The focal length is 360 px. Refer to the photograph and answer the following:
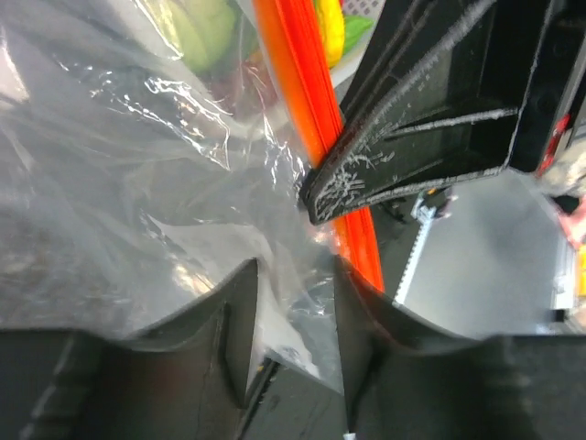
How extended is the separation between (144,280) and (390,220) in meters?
0.34

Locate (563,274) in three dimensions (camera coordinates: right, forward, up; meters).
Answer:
(0.597, 0.797, -0.119)

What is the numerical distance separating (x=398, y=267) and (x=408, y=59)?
435mm

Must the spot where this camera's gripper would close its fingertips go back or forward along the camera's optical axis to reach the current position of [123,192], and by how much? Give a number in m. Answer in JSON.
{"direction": "forward", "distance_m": 0.184}

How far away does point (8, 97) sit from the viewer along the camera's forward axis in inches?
11.82

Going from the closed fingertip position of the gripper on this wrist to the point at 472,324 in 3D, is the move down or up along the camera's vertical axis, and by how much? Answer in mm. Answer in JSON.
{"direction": "down", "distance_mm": 148}

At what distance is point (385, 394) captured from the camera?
61 mm

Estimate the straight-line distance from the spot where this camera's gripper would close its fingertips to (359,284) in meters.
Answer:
0.04

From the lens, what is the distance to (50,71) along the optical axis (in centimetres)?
32.4

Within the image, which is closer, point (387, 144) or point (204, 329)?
point (204, 329)

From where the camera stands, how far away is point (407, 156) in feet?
0.42

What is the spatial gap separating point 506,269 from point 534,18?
0.67 metres

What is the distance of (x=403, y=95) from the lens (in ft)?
0.36

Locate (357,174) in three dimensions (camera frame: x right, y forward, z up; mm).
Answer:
(20, 120, 16)

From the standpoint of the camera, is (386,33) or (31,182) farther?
(31,182)

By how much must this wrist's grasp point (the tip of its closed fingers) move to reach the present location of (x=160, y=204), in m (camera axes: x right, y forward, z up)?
(-0.130, 0.193, 0.035)

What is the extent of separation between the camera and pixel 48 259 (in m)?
0.30

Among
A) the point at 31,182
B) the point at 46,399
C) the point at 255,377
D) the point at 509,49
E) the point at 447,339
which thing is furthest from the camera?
the point at 255,377

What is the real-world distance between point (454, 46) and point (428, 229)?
0.49 meters

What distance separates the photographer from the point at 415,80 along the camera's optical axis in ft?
0.36

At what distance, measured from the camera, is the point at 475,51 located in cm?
11.9

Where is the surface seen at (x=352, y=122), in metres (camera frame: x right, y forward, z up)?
(0.018, 0.115, 0.032)

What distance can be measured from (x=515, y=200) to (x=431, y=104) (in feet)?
2.49

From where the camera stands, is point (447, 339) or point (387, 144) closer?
point (447, 339)

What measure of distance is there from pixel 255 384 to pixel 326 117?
0.33m

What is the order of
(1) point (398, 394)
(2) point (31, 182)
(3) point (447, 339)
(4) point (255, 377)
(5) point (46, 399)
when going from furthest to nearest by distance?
(4) point (255, 377) → (2) point (31, 182) → (3) point (447, 339) → (1) point (398, 394) → (5) point (46, 399)

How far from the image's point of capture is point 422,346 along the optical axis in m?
0.07
